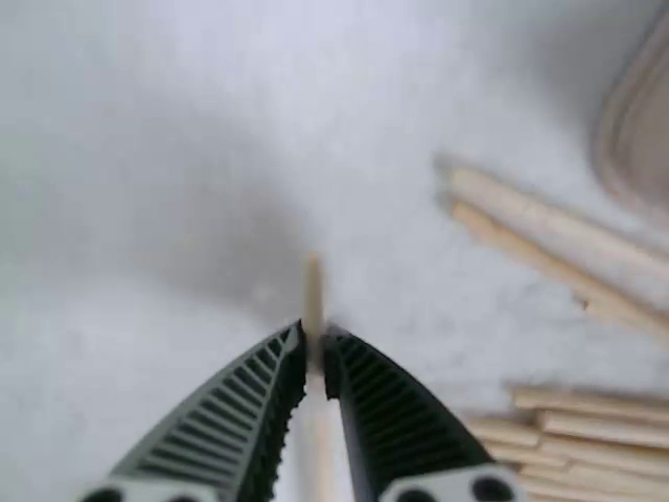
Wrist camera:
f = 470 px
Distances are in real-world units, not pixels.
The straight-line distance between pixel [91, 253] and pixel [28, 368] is 4.8 cm.
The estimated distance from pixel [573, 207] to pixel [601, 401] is 6.4 cm.
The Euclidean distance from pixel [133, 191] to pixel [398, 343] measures 8.5 cm.
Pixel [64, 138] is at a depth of 11.9 cm.
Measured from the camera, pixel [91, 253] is 13.1 cm away.
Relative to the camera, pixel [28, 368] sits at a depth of 14.8 cm.
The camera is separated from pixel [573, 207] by 12.2 cm.
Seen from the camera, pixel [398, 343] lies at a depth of 13.9 cm.
